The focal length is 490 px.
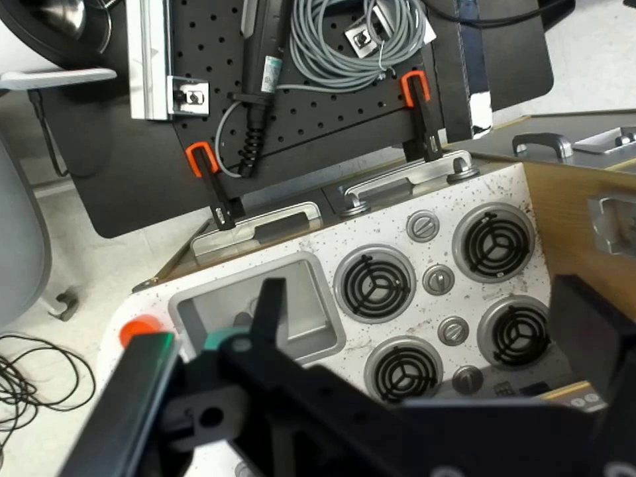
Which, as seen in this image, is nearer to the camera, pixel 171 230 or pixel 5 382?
pixel 171 230

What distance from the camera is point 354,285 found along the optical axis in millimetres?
760

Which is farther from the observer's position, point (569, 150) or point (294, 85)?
point (569, 150)

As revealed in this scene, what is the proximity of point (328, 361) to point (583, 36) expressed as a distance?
109.3 cm

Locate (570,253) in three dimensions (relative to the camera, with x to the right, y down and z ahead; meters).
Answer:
(0.360, 0.021, 0.678)

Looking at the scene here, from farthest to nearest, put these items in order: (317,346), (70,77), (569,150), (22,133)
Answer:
1. (22,133)
2. (317,346)
3. (569,150)
4. (70,77)

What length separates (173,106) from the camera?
1.813ft

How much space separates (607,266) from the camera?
23.38 inches

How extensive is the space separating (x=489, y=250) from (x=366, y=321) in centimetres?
22.7

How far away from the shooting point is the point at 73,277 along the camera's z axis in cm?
133.9

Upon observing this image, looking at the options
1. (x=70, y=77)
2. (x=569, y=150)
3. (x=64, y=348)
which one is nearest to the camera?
(x=70, y=77)

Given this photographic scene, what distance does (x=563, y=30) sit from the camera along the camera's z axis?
1241 millimetres

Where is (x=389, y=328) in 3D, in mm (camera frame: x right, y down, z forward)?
(116, 147, 785)

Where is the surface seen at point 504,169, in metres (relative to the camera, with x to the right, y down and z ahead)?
(0.288, -0.107, 0.740)

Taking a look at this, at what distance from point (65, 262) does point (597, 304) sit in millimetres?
1418

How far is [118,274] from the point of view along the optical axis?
133.6 centimetres

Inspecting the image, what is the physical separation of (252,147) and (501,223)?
0.417 meters

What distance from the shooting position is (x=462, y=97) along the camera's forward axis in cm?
56.4

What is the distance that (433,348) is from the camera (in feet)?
2.613

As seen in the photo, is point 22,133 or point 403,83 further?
point 22,133

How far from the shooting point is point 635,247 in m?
0.511

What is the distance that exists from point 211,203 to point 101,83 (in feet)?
0.586

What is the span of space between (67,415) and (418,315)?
116.4cm
